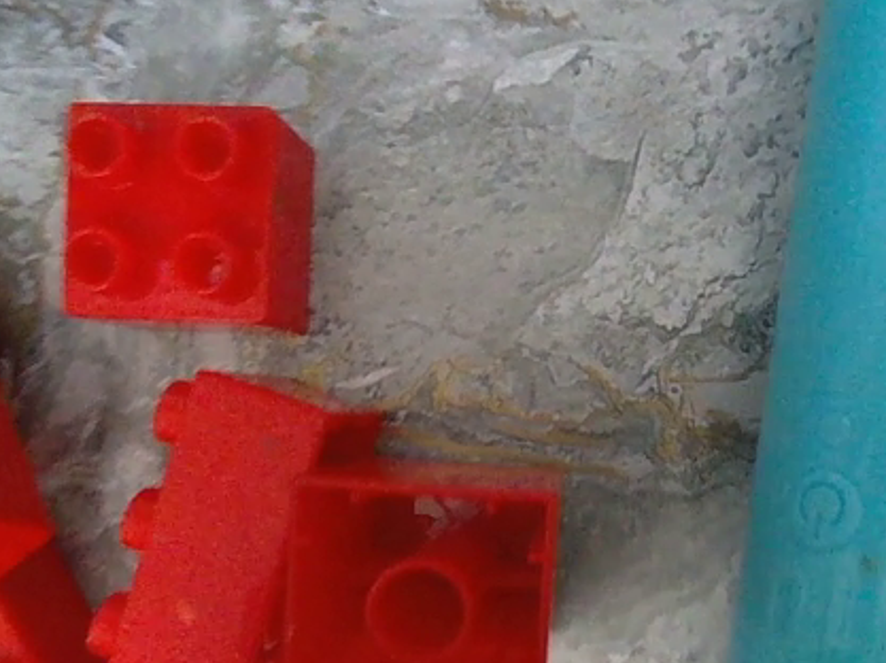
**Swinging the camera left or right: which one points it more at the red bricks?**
left

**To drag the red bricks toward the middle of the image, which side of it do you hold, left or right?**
right

